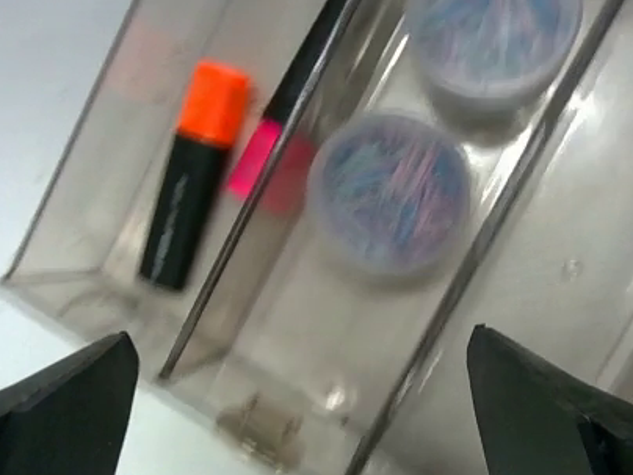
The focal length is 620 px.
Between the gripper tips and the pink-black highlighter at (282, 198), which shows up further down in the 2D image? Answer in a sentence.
In the 2D image, the gripper tips appear further down.
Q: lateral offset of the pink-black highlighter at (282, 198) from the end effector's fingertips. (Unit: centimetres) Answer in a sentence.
The side-to-side move that centers the gripper on the pink-black highlighter at (282, 198) is 1.2 centimetres left.
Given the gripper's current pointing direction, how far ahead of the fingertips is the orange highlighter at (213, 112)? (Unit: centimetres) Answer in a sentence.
For the fingertips to be even with the orange highlighter at (213, 112), the arm must advance 14.6 centimetres.
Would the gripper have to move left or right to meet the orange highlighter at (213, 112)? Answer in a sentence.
To grasp the orange highlighter at (213, 112), the jaws have to slide left.
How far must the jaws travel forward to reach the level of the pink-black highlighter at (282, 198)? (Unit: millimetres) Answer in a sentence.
Measured along the approach axis, the fingertips are short of the pink-black highlighter at (282, 198) by 118 millimetres.
